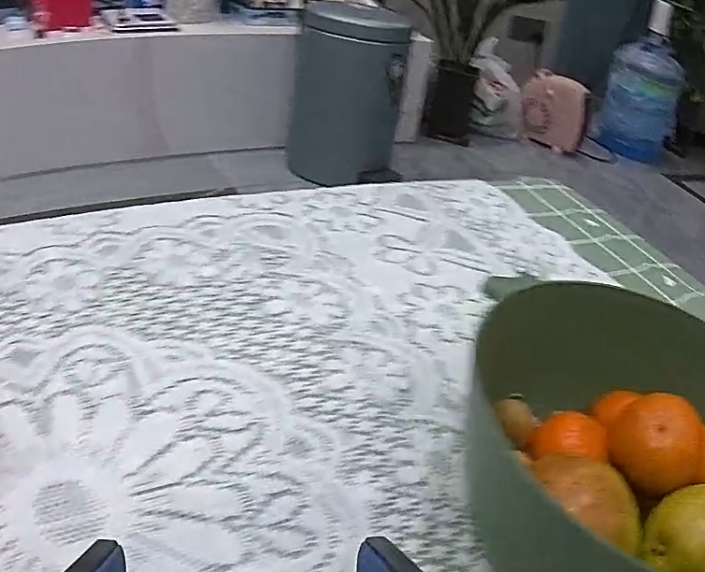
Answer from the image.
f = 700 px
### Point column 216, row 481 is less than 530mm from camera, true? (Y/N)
Y

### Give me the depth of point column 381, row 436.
35.0cm

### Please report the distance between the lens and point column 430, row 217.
58.5cm

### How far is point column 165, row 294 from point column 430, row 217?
25.1cm

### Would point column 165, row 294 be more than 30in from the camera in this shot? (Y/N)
N

